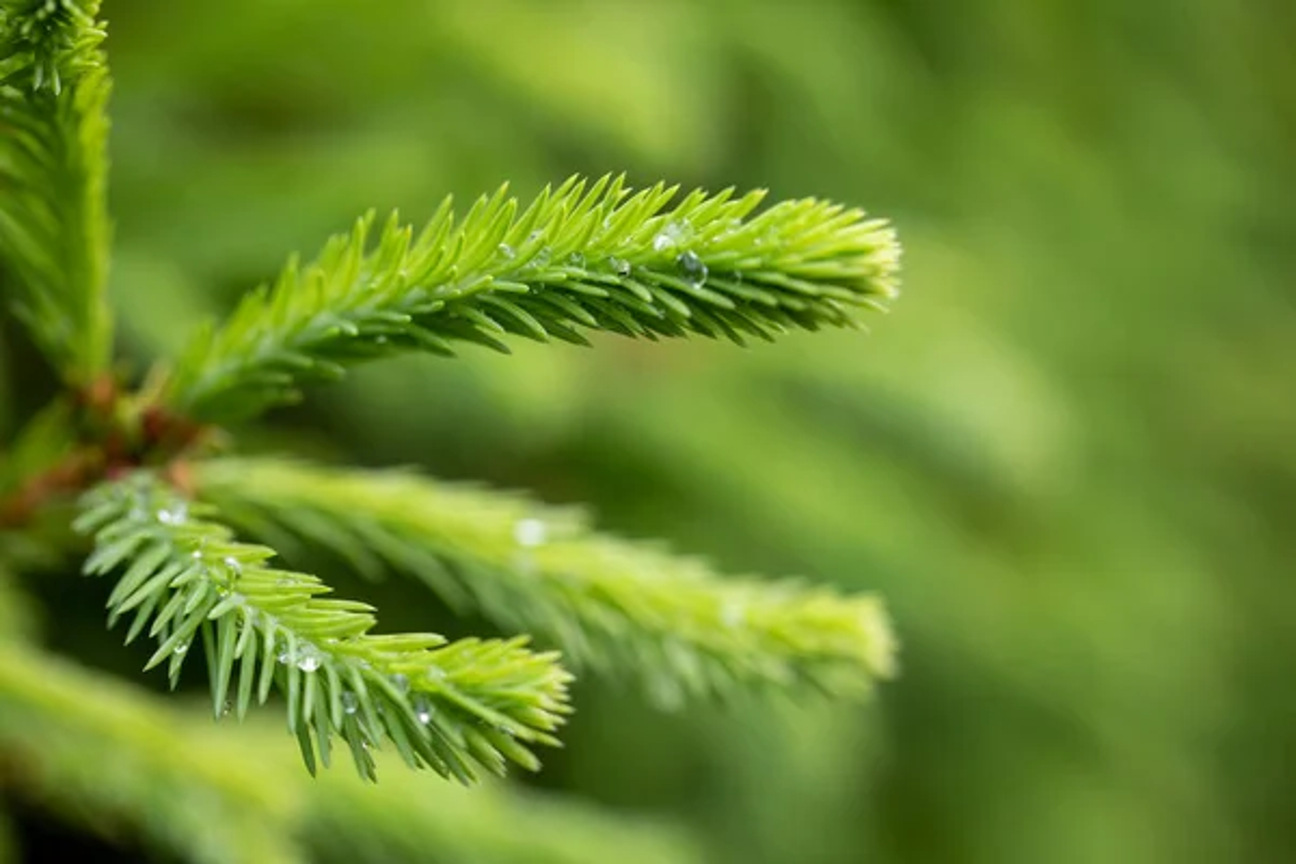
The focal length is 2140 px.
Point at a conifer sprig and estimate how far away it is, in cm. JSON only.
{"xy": [541, 281], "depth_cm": 20.2}
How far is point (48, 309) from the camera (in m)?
0.239
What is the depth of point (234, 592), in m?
0.197
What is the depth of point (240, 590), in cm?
19.8
